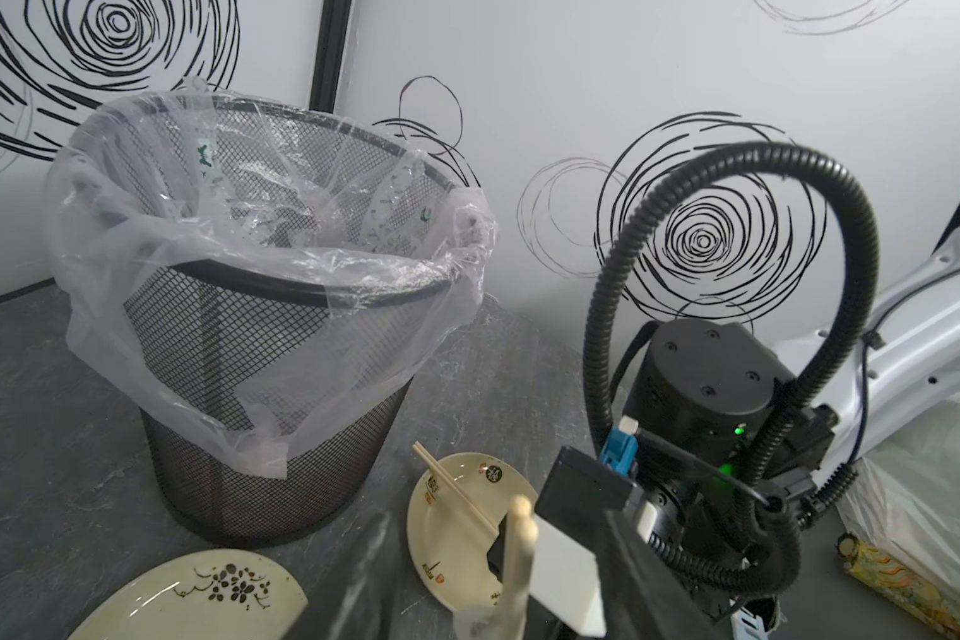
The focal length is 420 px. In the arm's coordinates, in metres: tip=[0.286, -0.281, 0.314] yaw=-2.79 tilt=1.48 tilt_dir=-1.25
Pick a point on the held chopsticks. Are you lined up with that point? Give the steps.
Held chopsticks: at (515, 554)
Spot straight below the gripper: (495, 526)
Offset right in the picture ≈ 0.004 m
Offset up in the picture ≈ -0.006 m
Picture right, in the arm's axes = (cos(yaw), sin(yaw)) = (cos(-2.79), sin(-2.79)) = (-0.939, -0.344)
Picture up, in the arm's axes = (-sin(yaw), cos(yaw)) = (0.344, -0.939)
Move = offset right × picture right + offset up × picture up = 0.004 × (-0.939, -0.344) + (-0.006) × (0.344, -0.939) = (-0.006, 0.004) m
Target = tip + move = (0.286, -0.281) + (-0.006, 0.004) = (0.280, -0.277) m
Length of the move = √((-0.006)² + 0.004²) = 0.007 m
Lined up (within 0.02 m)? 0.007 < 0.02, so yes
